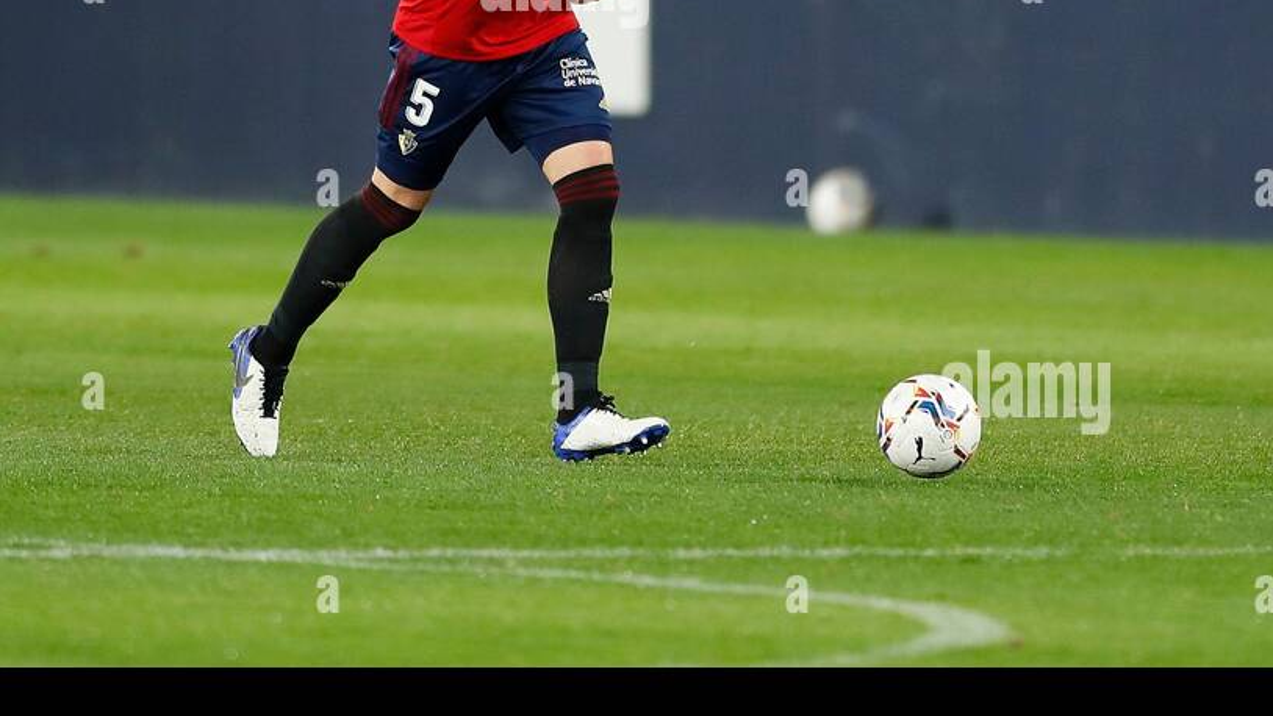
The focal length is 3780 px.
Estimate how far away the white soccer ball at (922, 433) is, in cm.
1031.2
